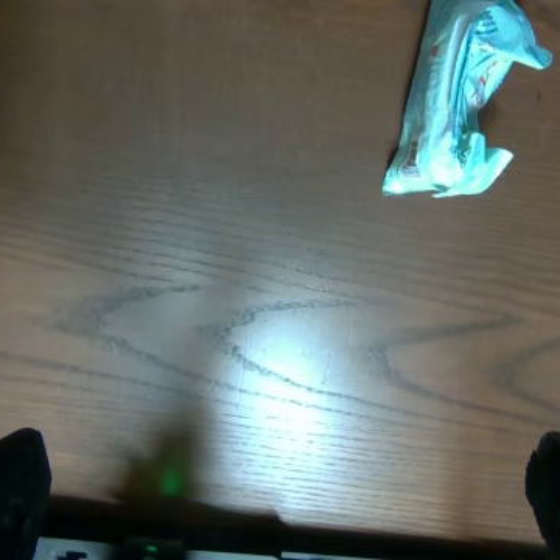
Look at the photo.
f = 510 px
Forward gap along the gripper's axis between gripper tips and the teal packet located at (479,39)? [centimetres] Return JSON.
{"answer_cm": 20.4}
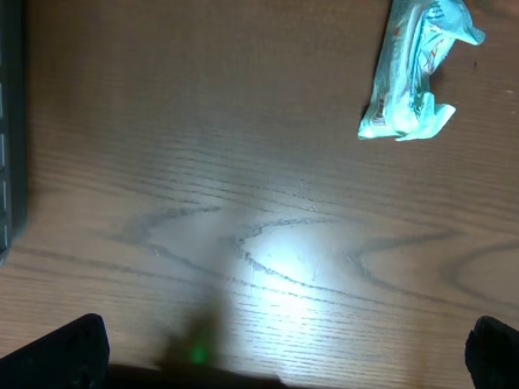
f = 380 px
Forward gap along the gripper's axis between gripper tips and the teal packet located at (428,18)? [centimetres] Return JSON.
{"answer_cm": 20.5}
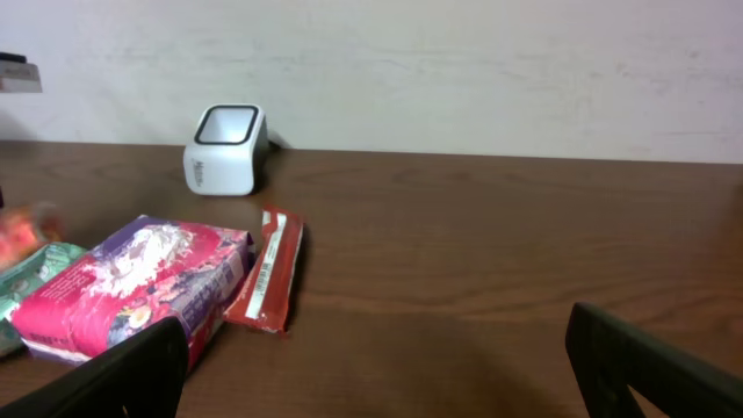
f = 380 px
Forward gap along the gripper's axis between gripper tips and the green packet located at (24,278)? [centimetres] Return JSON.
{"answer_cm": 16.3}
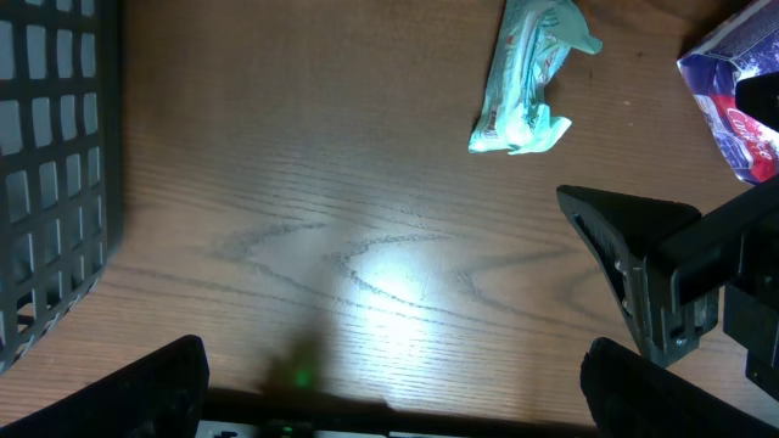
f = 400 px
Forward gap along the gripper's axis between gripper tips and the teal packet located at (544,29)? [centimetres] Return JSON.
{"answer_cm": 20.3}
